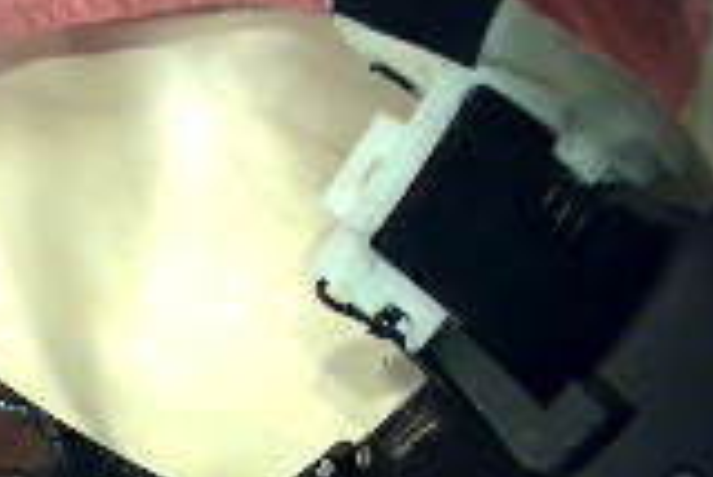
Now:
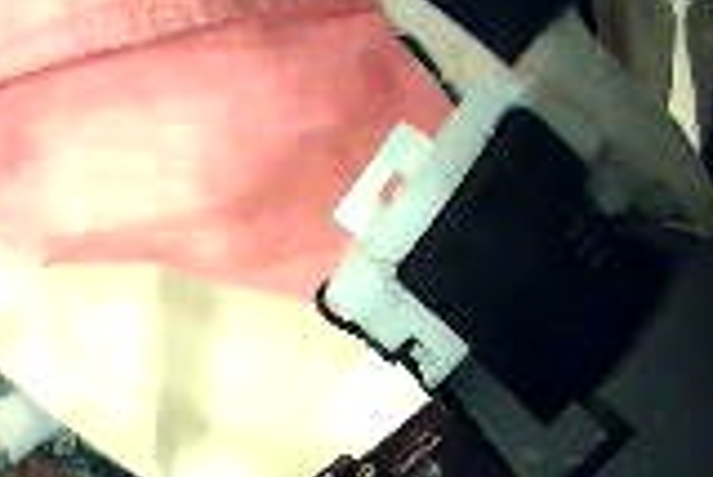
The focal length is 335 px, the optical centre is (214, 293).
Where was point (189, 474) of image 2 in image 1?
[114, 413]
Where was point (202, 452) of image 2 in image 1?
[120, 372]
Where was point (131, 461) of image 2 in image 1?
[34, 393]
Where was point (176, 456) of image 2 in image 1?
[83, 383]
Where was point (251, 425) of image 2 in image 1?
[203, 298]
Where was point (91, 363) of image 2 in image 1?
out of view
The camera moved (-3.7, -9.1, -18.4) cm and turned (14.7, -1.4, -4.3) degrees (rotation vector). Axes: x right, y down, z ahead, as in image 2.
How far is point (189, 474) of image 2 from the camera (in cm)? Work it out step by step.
In image 1: (114, 413)
Lens distortion: too large to triangulate
Depth ≈ 36.0 cm
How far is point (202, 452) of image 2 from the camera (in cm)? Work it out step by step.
In image 1: (120, 372)
Lens distortion: too large to triangulate
Depth ≈ 33.7 cm
